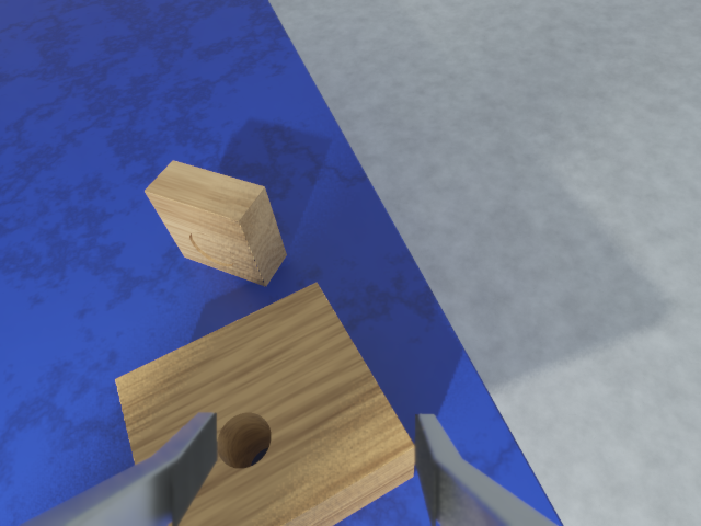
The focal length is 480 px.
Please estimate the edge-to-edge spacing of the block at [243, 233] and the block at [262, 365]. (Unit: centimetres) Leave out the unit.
7.3
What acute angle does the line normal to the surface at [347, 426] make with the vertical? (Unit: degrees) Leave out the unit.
0
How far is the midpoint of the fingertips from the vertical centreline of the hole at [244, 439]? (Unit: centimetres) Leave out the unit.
8.7
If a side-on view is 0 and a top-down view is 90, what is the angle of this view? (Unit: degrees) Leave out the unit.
53
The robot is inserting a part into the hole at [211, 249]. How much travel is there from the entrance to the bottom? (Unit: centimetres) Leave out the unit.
0.3
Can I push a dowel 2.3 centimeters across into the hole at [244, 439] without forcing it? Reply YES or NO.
YES
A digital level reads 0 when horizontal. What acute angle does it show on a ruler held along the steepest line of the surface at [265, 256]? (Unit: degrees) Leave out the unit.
90
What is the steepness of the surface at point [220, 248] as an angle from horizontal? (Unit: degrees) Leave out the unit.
87
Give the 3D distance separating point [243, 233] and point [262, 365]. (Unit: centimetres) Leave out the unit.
11.9
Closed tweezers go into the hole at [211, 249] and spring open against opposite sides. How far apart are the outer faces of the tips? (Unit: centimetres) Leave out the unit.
4.7
